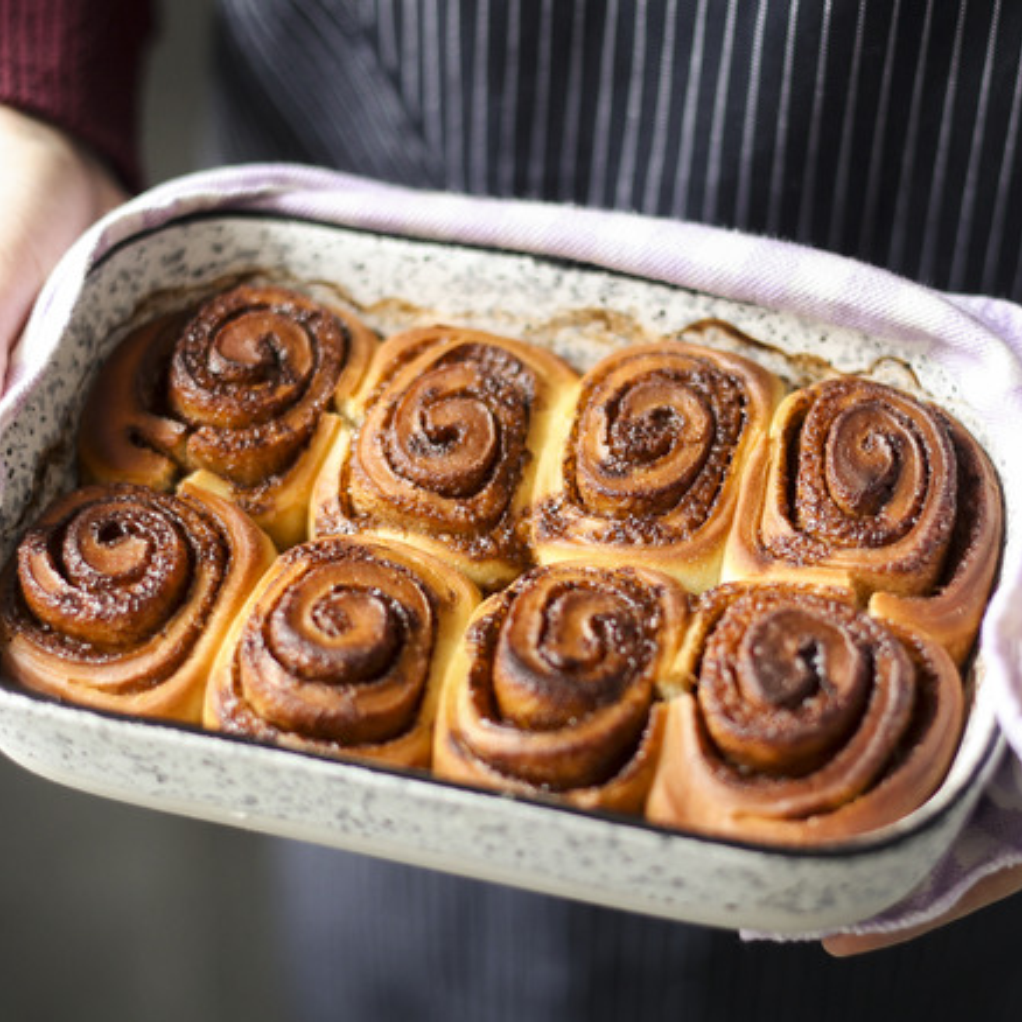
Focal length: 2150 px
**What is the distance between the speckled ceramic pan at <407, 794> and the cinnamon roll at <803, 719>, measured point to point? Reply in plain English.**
Best guess: 10.8 cm.

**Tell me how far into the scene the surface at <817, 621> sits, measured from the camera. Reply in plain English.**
59.1 cm.

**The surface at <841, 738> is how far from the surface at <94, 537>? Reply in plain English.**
My estimate is 22.2 cm.

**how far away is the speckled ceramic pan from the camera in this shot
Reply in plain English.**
Close to 54.3 cm.

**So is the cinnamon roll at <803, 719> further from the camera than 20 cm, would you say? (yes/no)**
Yes.

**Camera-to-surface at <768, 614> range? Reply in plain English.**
Close to 59.3 cm.

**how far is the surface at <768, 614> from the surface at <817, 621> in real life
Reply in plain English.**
~1.4 cm

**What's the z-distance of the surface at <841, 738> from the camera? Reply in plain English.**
57.1 cm, roughly.

